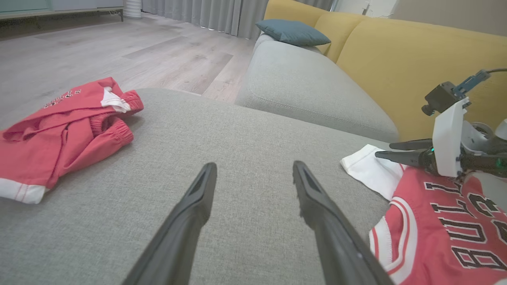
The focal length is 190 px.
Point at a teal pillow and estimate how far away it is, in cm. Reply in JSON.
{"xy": [291, 32], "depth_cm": 146.9}
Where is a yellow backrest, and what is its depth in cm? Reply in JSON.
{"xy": [402, 56], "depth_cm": 78.3}
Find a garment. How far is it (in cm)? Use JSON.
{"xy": [74, 132], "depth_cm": 20.8}
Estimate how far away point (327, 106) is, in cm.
61.4
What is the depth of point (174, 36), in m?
2.32
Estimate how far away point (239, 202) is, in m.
0.22
